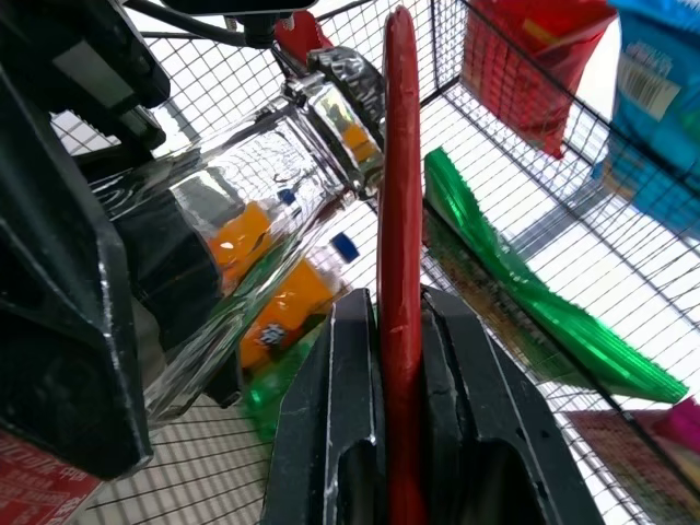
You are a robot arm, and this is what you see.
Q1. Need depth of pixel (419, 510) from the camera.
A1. 6.3 centimeters

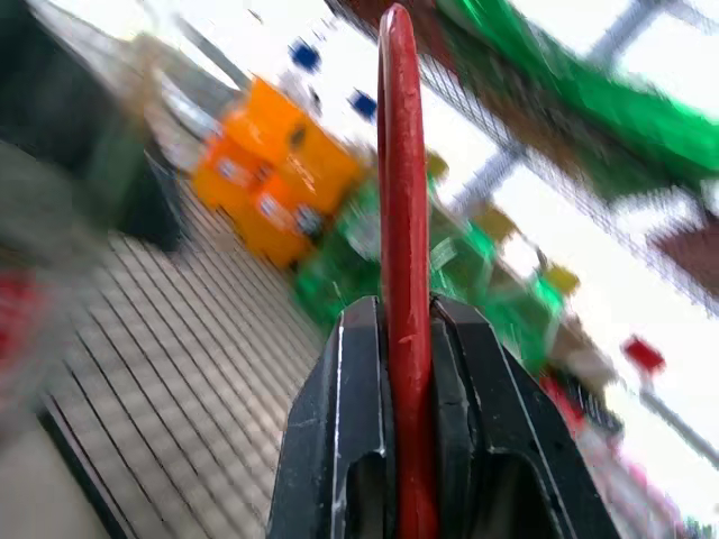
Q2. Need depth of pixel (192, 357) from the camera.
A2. 24.5 centimeters

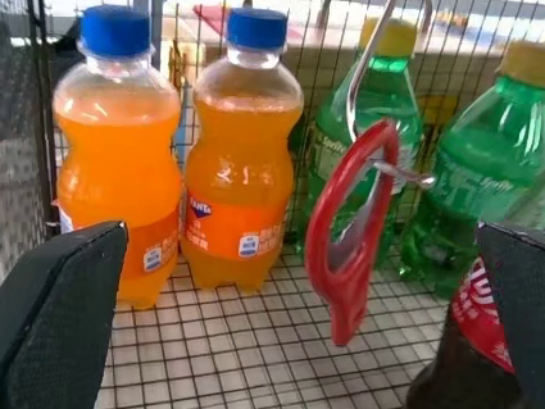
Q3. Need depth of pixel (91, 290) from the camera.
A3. 8.1 centimeters

